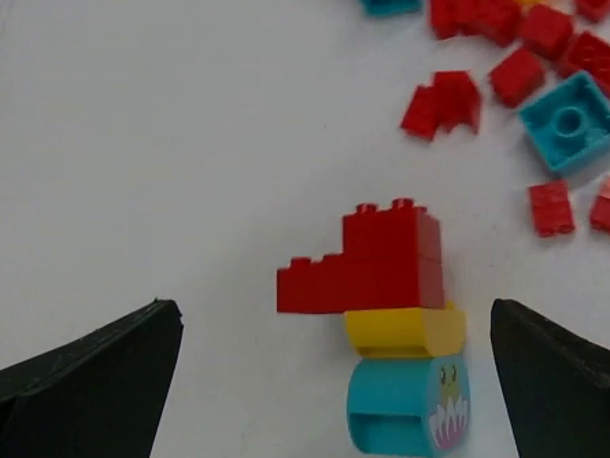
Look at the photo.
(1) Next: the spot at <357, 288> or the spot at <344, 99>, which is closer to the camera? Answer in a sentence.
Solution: The spot at <357, 288> is closer to the camera.
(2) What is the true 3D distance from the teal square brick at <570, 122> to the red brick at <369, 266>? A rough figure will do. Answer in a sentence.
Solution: They're about 10 cm apart.
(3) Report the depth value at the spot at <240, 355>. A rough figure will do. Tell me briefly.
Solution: Roughly 31 cm.
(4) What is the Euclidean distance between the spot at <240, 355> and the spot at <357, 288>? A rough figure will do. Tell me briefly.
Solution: Estimated: 13 cm.
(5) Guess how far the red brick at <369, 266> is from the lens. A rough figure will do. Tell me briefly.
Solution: Approximately 21 cm.
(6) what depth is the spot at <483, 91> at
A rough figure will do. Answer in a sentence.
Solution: It's roughly 26 cm from the lens.
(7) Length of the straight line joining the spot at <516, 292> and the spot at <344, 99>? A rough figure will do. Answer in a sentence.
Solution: They're about 14 cm apart.
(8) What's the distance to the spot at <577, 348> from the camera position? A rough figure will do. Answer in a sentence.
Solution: The spot at <577, 348> sits about 10 cm away.
